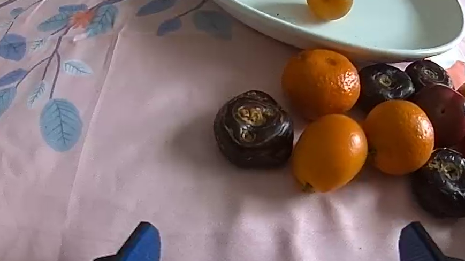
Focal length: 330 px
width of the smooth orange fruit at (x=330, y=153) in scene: 4 cm
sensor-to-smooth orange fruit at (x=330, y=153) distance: 15 cm
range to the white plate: 28 cm
